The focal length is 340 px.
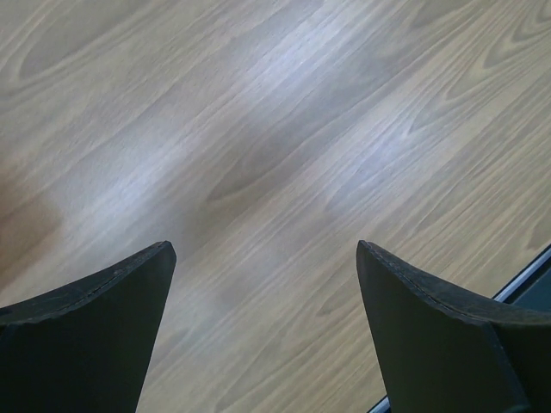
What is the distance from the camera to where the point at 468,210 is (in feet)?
1.00

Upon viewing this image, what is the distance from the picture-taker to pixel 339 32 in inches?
10.34

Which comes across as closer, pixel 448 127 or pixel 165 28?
pixel 165 28

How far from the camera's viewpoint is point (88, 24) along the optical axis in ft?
0.75

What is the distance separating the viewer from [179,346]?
0.885 ft

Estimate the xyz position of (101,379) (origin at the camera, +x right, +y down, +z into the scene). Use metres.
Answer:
(-0.047, 0.045, 0.089)

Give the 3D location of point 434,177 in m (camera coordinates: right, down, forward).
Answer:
(0.138, -0.030, 0.295)

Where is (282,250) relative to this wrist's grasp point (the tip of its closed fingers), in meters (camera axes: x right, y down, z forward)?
(0.010, 0.016, 0.127)

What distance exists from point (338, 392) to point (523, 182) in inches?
10.26

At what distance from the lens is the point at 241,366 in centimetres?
28.2

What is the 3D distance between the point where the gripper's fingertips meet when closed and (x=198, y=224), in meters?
0.12

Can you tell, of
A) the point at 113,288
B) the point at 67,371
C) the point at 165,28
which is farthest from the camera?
the point at 165,28

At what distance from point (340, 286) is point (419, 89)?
0.591 ft

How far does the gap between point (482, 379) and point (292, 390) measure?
26.7 cm

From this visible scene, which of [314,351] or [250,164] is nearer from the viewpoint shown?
[250,164]

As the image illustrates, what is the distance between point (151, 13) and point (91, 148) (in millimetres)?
105

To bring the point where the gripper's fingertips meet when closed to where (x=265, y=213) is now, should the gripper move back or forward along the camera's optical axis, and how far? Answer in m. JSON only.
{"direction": "forward", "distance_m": 0.120}

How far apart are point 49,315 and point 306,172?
219 millimetres

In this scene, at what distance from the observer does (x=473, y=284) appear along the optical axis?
31.8 centimetres

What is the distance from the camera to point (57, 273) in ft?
0.80

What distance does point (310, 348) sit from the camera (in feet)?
0.96

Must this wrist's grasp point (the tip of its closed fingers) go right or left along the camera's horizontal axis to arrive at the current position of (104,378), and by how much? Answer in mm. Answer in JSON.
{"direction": "left", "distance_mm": 41}

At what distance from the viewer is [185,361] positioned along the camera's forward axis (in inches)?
10.72

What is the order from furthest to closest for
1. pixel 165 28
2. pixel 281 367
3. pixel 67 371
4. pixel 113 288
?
pixel 281 367, pixel 165 28, pixel 113 288, pixel 67 371

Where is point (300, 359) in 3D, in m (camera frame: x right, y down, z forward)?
(0.019, 0.129, 0.292)

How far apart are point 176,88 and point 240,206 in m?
0.10
